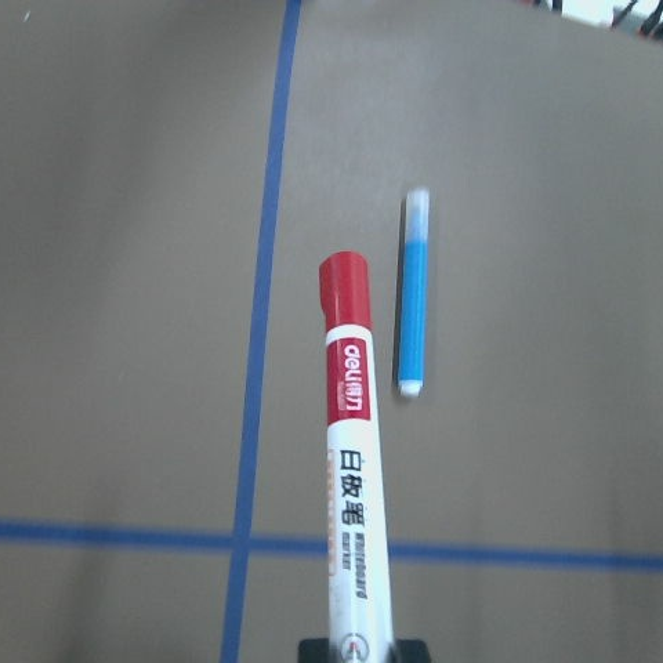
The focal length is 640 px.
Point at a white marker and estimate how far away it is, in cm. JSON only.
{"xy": [362, 636], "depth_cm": 14.8}
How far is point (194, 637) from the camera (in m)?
0.35
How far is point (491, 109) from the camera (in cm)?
47.5
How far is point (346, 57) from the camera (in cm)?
44.9
